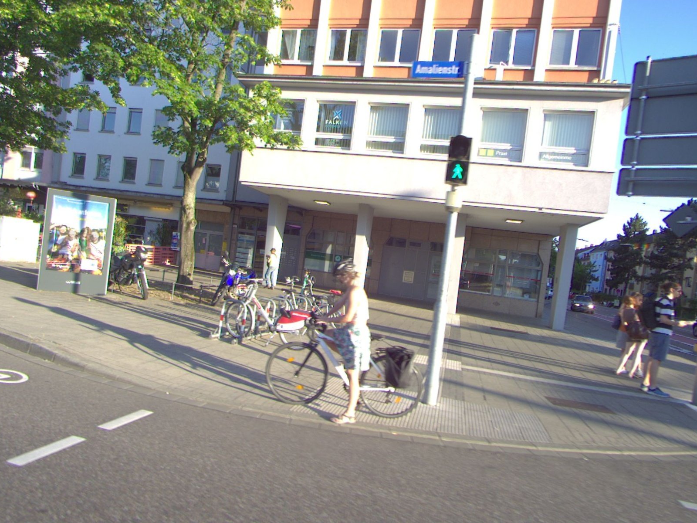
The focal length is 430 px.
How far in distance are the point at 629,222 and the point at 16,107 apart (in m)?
89.3

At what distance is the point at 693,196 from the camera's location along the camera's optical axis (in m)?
7.59

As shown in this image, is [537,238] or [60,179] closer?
[537,238]

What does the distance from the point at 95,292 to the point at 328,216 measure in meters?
14.3

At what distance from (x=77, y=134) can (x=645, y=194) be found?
103ft

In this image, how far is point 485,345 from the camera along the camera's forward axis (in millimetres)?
11025

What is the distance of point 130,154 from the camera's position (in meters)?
27.1

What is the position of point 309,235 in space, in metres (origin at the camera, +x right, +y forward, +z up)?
(-2.12, 24.01, 1.40)

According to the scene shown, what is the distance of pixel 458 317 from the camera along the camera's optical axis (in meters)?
16.9

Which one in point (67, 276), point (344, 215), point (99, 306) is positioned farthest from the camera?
point (344, 215)

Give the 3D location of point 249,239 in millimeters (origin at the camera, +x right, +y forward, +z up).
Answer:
(-5740, 25065, 1229)

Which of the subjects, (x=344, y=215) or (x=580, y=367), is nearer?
(x=580, y=367)

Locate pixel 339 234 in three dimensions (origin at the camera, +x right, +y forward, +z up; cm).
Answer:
(-48, 2444, 149)

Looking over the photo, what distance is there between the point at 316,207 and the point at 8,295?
14.8 meters

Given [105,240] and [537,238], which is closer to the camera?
[105,240]

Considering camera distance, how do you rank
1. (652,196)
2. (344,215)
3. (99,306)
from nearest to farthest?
(652,196)
(99,306)
(344,215)

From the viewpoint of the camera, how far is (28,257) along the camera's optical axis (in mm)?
17207

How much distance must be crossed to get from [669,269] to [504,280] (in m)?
55.7

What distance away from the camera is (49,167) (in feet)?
93.9

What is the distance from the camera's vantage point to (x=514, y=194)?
1489cm

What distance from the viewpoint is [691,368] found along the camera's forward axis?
11.5 metres

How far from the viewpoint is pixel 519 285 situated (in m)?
21.7

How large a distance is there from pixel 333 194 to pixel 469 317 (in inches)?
285
